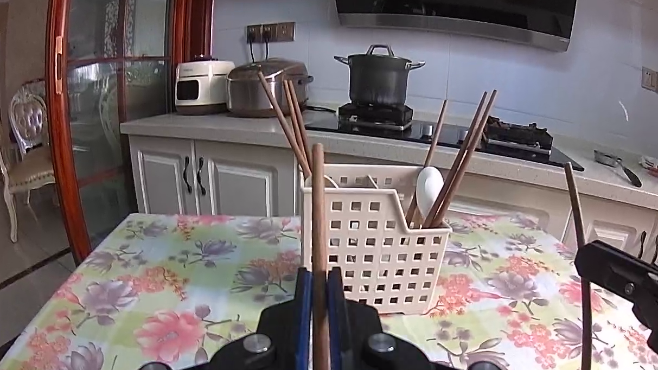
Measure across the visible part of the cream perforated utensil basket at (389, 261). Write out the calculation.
Actual size: about 16.1 cm
Edge pixels: (387, 165), (387, 312)
Size in pixels = 312 - 165 = 147 px
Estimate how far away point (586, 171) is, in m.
0.66
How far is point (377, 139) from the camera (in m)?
0.83
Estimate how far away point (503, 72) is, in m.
1.10
